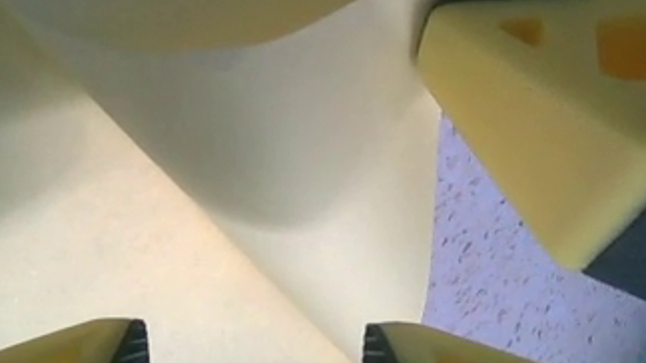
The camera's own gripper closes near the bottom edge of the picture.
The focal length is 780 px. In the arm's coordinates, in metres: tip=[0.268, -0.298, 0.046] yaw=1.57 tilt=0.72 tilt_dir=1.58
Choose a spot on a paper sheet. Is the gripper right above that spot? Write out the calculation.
Paper sheet: at (270, 222)
Where the gripper would land: (100, 216)
Gap right in the image ≈ 0.027 m
Gap up in the image ≈ -0.009 m
Image right, in the arm's axes = (cos(yaw), sin(yaw)) = (cos(1.57), sin(1.57)) = (0.001, 1.000)
Image up, in the arm's axes = (-sin(yaw), cos(yaw)) = (-1.000, 0.001)
Move = gap right · image right + gap up · image up = 0.027 · (0.001, 1.000) + (-0.009) · (-1.000, 0.001) = (0.009, 0.027) m
New position = tip + move = (0.268, -0.298) + (0.009, 0.027) = (0.277, -0.271) m
Distance to move = √(0.009² + 0.027²) = 0.028 m
Lined up (within 0.02 m)? 0.028 ≥ 0.02, so no
